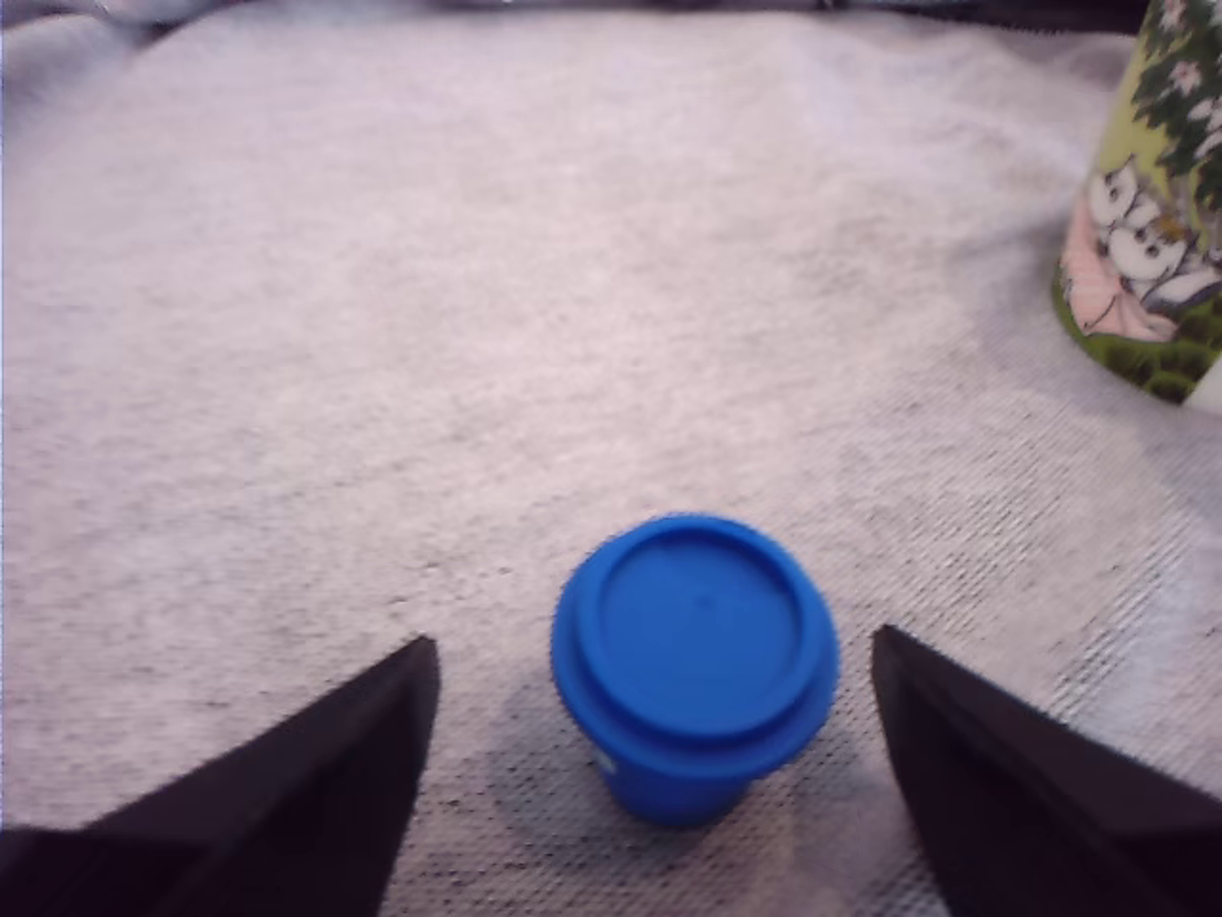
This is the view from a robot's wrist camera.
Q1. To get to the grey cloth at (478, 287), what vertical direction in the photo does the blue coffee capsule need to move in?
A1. Up.

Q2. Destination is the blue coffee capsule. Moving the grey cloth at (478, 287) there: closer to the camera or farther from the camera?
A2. Closer.

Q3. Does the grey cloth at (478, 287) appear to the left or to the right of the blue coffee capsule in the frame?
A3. Left.

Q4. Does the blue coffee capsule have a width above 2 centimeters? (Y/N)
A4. Y.

